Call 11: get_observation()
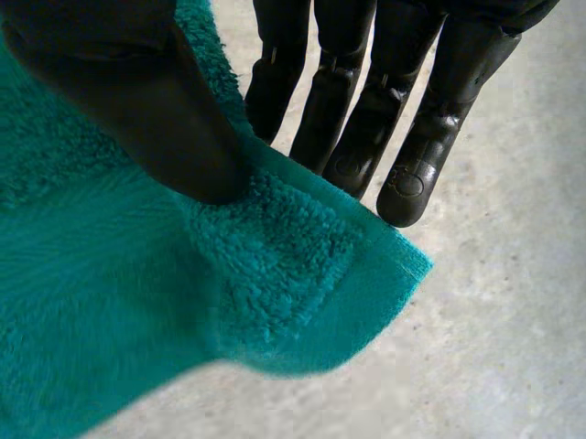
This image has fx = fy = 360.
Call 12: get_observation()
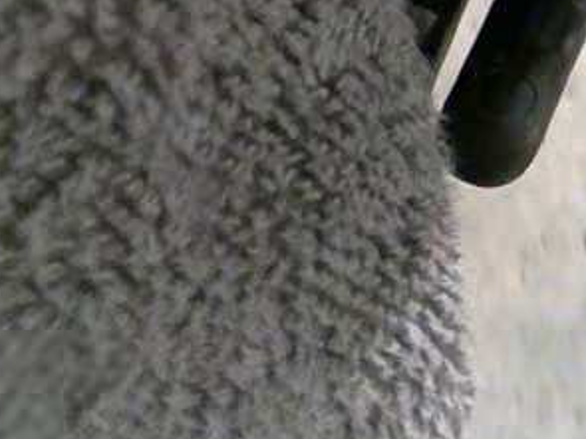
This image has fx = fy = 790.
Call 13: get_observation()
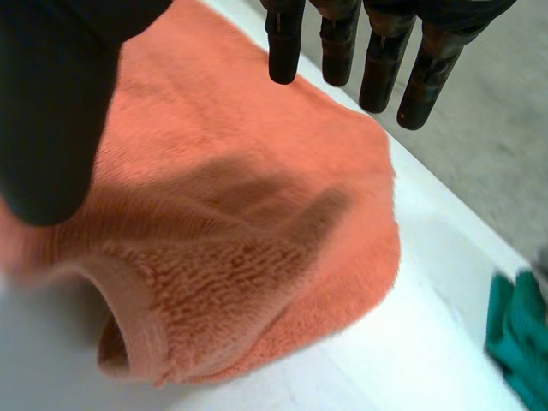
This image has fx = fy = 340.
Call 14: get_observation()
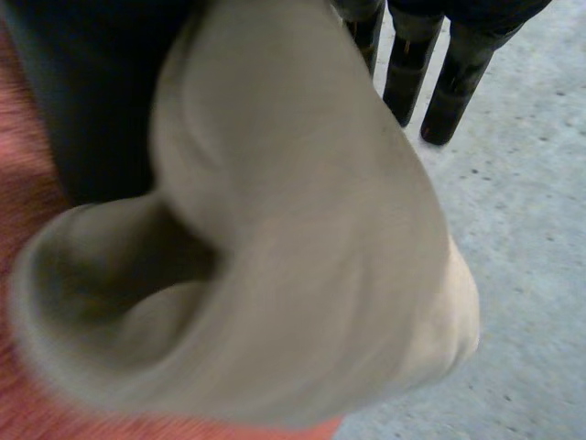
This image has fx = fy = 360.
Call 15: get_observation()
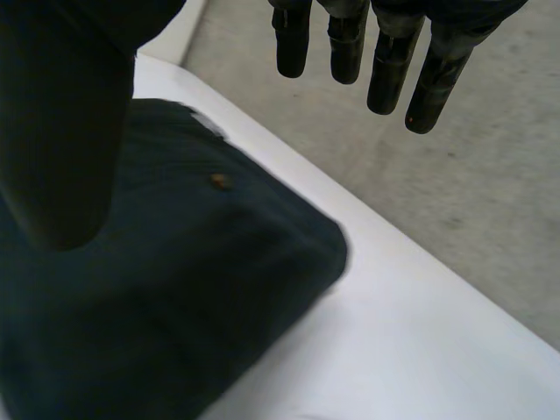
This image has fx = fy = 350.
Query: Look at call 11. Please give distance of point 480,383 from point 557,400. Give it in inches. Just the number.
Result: 10.1
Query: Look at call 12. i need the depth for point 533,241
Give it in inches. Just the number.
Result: 18.8
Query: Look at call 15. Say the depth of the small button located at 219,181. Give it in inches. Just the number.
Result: 10.1
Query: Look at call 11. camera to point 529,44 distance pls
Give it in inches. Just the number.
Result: 33.2
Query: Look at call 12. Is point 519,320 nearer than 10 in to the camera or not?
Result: No
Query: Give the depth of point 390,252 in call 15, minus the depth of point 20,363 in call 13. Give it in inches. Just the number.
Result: 16.7
